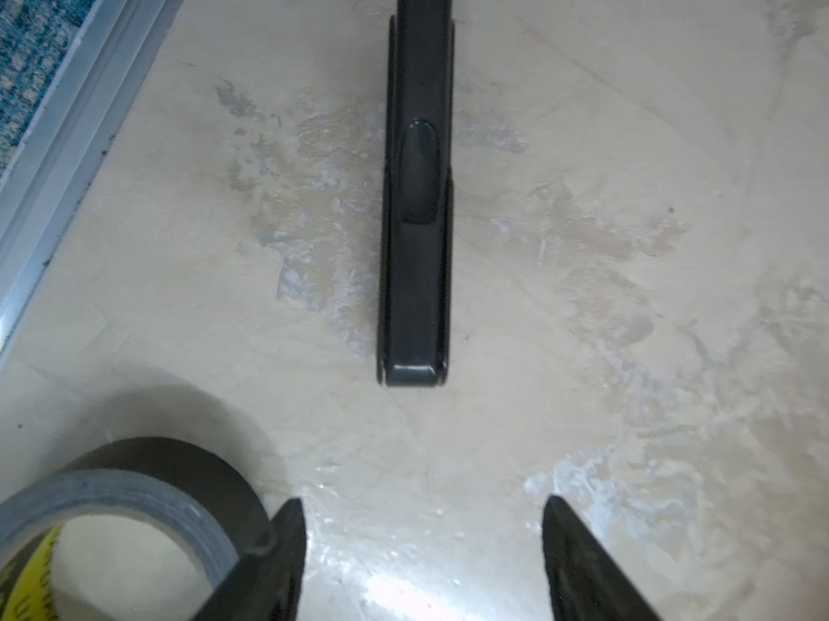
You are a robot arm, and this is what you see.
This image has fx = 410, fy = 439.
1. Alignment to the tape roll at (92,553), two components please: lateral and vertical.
Left by 14.1 cm, then down by 8.2 cm
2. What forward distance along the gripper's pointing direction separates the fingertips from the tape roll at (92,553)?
4.2 cm
